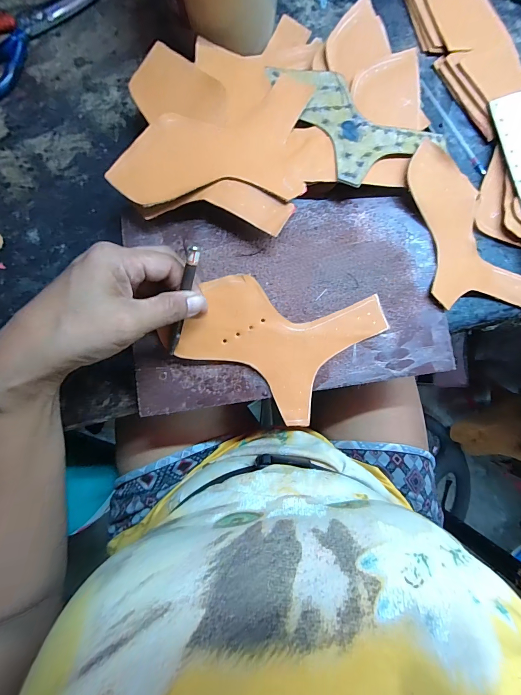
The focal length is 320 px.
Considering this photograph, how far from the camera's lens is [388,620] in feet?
0.484

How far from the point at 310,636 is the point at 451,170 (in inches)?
14.66

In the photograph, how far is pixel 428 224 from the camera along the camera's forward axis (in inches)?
11.44

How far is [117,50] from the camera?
0.331 meters

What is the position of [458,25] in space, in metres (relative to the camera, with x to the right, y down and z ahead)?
(0.214, -0.346, 0.322)

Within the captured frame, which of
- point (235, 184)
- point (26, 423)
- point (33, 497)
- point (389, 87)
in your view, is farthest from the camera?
point (389, 87)

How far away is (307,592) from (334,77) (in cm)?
40.9

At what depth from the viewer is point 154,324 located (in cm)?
21.2

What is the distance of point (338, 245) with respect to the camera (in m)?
0.291

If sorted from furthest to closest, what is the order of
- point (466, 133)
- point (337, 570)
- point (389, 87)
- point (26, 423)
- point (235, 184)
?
point (466, 133)
point (389, 87)
point (235, 184)
point (26, 423)
point (337, 570)

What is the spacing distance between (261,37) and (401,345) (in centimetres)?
33.7

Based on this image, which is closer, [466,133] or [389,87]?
[389,87]

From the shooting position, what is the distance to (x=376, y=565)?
0.163m

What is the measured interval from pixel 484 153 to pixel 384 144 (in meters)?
0.138

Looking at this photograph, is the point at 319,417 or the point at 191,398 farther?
the point at 319,417

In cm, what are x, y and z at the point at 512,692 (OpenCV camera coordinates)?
(10.1, 13.8, 12.5)

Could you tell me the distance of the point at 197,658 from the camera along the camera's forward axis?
148 mm

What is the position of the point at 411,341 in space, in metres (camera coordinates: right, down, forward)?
(0.141, -0.006, 0.285)

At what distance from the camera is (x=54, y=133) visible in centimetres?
32.1

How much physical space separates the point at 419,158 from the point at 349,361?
197 mm

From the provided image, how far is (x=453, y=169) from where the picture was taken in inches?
11.57

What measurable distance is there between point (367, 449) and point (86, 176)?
1.323 feet

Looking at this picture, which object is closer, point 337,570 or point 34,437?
point 337,570
